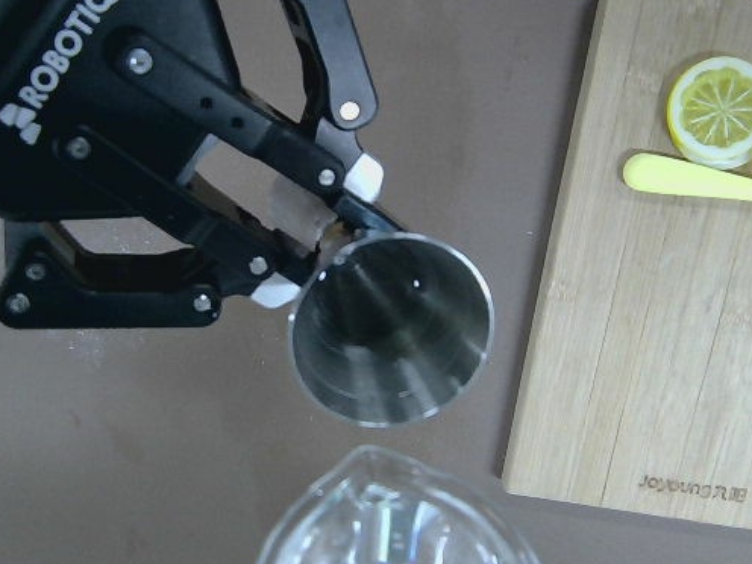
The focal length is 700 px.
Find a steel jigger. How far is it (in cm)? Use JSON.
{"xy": [391, 331], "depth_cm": 18.8}
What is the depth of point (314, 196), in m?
0.210
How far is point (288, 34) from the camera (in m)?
0.432
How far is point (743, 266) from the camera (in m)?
0.429
